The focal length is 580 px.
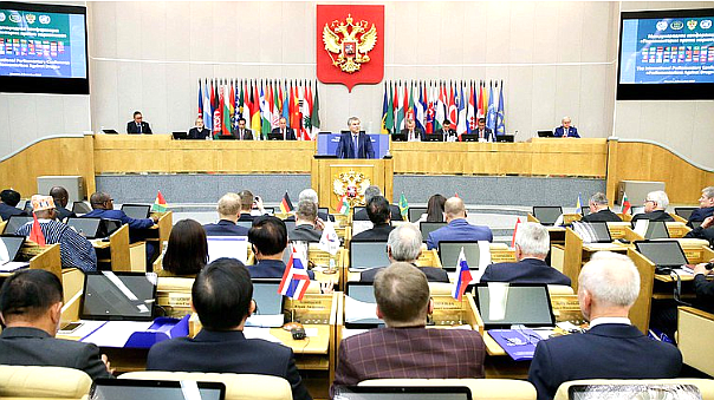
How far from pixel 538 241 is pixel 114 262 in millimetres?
4422

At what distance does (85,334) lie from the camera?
3271 millimetres

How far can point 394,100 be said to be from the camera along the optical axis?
14.6 m

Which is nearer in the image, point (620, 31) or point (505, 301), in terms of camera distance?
point (505, 301)

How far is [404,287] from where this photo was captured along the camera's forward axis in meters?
2.27

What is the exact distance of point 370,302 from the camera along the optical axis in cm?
355

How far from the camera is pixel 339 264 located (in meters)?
4.95

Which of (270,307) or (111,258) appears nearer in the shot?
(270,307)

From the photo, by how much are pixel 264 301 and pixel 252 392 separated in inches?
69.3

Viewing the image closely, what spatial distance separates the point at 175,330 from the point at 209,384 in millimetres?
1567

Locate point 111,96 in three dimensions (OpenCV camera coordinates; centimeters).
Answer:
(-606, -257, 1438)

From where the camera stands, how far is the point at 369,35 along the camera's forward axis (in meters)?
14.6

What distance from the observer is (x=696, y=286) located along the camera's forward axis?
4.33 m

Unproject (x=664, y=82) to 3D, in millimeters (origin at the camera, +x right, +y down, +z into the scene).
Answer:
(7039, -2702, 13297)

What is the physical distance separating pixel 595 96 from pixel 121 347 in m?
13.9

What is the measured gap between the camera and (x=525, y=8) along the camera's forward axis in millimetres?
14578

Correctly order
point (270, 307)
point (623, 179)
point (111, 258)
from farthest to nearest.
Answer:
point (623, 179)
point (111, 258)
point (270, 307)

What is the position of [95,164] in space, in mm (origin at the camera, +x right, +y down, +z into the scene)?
(-5137, -696, 11414)

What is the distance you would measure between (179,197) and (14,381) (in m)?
10.2

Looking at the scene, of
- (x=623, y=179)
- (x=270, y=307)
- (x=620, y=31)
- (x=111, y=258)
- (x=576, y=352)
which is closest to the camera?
(x=576, y=352)

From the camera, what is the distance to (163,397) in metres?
1.78

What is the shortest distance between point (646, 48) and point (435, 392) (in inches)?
541

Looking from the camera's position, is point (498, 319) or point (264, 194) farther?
point (264, 194)
